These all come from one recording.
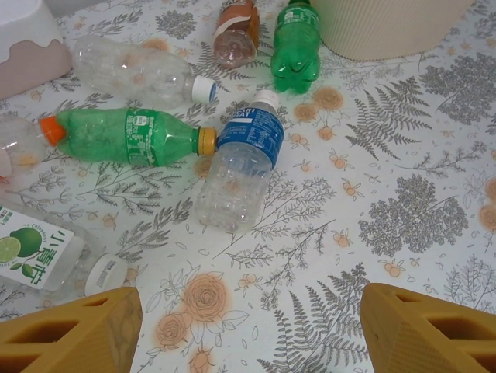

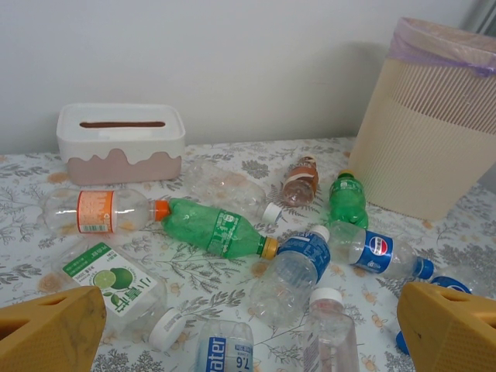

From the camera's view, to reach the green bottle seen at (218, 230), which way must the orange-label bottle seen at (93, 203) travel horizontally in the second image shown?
right
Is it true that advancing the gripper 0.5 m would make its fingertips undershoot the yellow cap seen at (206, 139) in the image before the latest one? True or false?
False
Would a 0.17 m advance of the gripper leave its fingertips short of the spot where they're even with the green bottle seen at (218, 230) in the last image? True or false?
True
